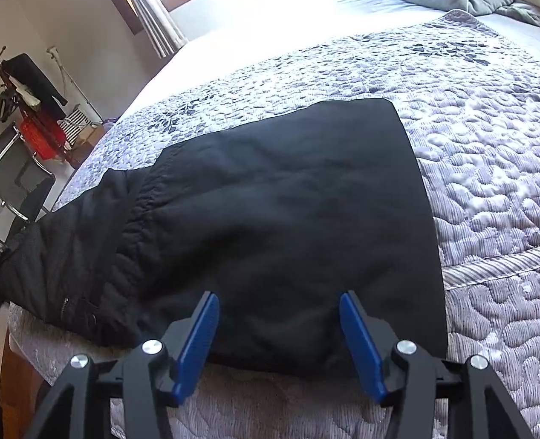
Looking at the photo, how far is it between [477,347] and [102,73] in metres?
2.983

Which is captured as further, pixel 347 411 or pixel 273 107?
pixel 273 107

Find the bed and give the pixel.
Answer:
(534, 209)

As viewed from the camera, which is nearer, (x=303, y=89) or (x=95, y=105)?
(x=303, y=89)

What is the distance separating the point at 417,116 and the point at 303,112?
13.9 cm

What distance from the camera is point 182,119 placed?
20.54 inches

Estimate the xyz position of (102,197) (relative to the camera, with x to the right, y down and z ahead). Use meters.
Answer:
(-0.251, -0.037, 0.334)

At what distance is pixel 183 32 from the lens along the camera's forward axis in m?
1.667

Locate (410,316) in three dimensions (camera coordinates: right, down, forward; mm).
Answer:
(71, 49, 112)

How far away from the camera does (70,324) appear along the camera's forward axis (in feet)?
0.746

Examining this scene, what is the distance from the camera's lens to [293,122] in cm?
20.5

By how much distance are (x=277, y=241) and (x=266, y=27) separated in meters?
1.165

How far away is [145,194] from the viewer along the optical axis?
0.226m

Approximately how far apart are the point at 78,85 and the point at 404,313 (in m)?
3.120

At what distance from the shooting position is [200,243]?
16.8cm

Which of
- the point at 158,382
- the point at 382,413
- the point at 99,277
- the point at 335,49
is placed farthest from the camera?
the point at 335,49

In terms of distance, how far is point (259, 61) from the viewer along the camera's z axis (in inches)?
25.02

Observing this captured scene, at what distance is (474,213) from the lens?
0.538ft

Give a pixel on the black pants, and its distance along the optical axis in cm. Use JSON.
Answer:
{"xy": [278, 218], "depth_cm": 15.6}
